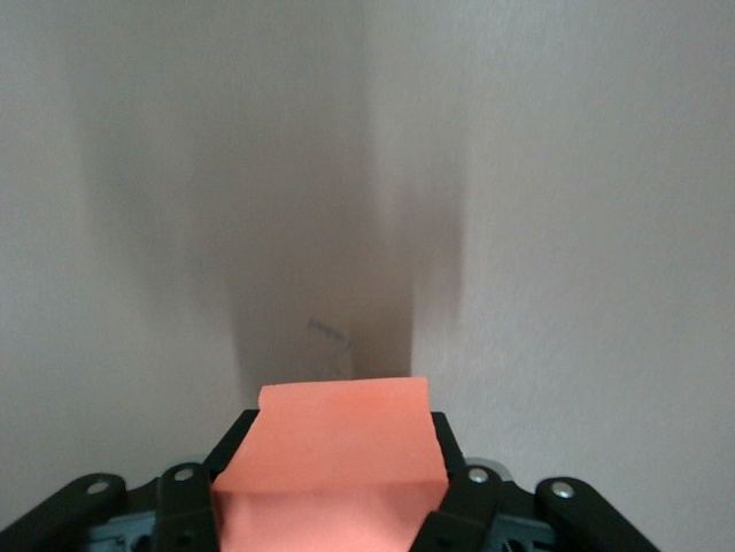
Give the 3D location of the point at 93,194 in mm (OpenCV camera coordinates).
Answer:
(-112, -35, 178)

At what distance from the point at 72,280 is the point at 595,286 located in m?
0.22

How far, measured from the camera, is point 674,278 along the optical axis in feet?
0.58

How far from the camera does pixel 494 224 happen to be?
0.17 m

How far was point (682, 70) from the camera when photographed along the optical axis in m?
0.16

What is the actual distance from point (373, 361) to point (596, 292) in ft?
0.31

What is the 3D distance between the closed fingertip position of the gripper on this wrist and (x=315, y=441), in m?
0.04

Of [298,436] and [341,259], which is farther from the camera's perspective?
[341,259]

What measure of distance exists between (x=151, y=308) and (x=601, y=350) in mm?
190

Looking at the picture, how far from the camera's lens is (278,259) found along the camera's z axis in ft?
0.59

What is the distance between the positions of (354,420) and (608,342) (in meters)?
0.12

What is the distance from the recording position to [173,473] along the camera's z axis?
4.48 inches

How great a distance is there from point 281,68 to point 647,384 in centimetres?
19.5

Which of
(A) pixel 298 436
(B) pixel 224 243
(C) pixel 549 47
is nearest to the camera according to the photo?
(A) pixel 298 436

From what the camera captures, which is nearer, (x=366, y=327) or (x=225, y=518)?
(x=225, y=518)

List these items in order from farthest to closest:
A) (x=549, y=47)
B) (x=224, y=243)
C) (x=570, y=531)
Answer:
1. (x=224, y=243)
2. (x=549, y=47)
3. (x=570, y=531)

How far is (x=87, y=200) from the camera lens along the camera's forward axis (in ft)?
0.59

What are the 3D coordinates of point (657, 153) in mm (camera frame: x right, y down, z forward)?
(107, -48, 165)

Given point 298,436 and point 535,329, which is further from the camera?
point 535,329

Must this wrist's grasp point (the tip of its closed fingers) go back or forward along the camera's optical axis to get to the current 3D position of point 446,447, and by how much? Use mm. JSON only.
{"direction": "back", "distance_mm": 33}

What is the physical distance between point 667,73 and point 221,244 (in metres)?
0.18

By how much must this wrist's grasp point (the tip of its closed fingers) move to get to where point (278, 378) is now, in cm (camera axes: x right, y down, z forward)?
(-3.0, -2.0, 3.0)

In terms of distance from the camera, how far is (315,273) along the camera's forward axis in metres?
0.18

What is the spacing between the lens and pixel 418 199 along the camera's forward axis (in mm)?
173

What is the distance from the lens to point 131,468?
0.21 m

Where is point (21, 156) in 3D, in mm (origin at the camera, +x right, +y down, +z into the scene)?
(-139, -49, 176)

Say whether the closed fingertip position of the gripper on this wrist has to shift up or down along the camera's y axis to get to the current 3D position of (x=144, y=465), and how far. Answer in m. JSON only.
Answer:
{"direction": "down", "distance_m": 0.024}
